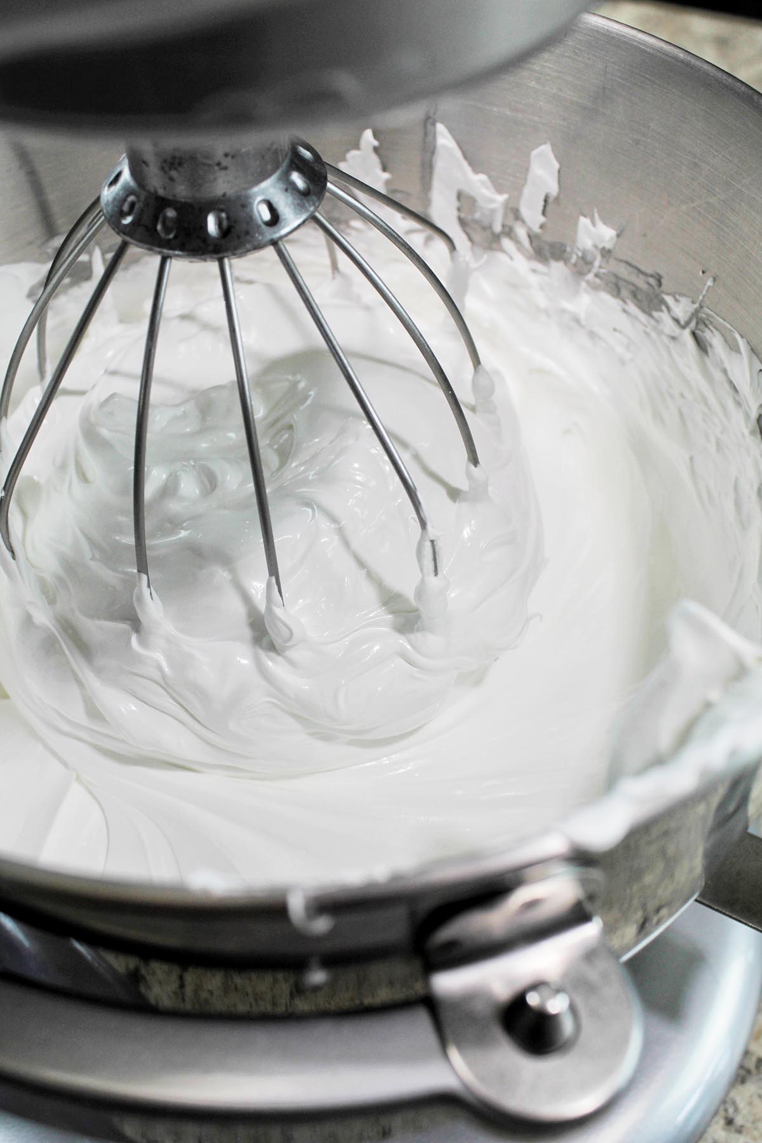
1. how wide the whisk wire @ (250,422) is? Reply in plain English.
0.3 centimetres
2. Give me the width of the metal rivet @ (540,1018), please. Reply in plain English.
My estimate is 1.4 centimetres.
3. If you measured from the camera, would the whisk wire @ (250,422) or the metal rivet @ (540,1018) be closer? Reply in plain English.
The metal rivet, I think.
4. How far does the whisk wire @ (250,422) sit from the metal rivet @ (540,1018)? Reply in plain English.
Close to 16.6 centimetres.
